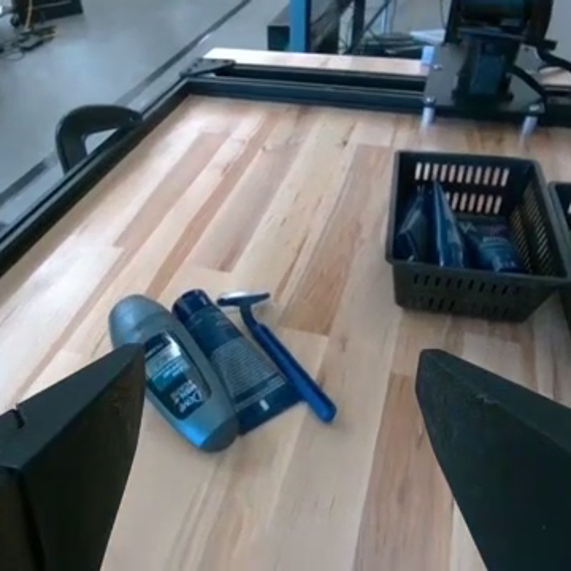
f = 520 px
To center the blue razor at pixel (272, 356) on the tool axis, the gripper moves 1.3 cm to the right and 10.2 cm down.
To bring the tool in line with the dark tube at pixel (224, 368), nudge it left.
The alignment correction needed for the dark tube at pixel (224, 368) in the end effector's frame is 1.8 cm to the left and 10.1 cm down.
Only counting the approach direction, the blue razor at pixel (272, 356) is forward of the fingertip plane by 20.9 cm.
